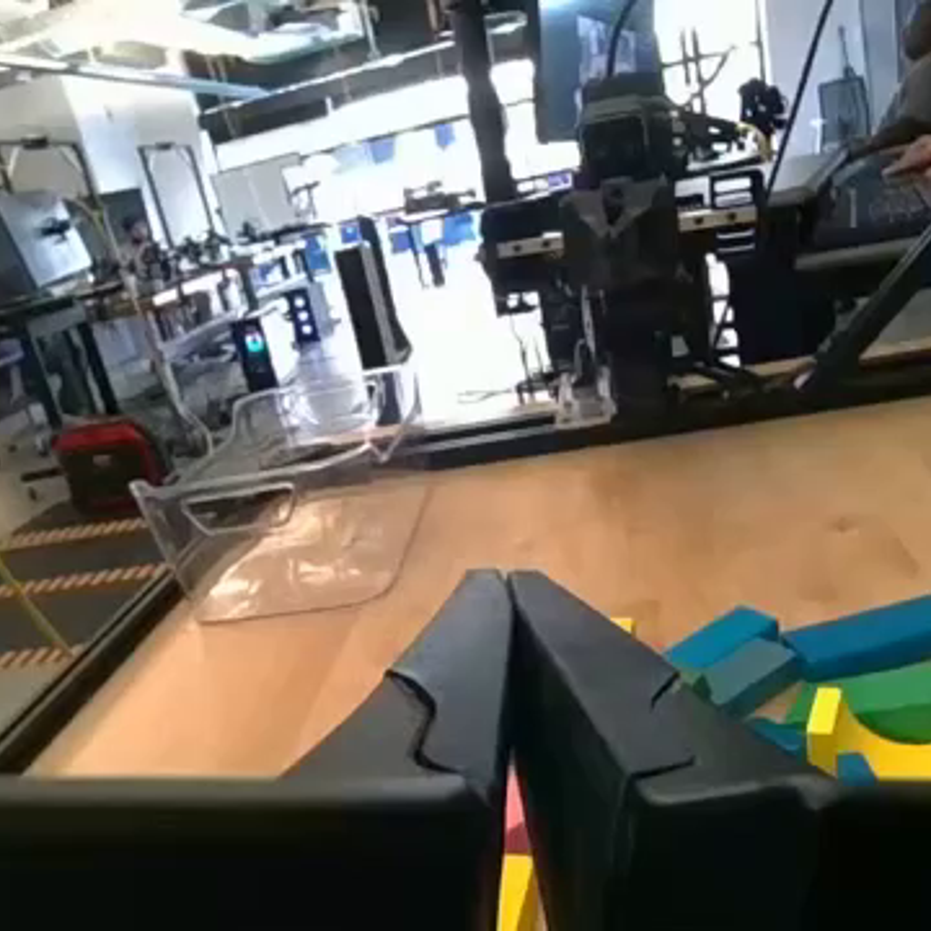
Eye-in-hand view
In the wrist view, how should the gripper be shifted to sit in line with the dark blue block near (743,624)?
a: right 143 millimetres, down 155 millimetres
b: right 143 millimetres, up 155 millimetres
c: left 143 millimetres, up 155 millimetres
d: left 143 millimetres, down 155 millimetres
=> a
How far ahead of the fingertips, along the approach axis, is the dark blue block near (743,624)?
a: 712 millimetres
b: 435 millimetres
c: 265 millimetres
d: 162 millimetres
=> c
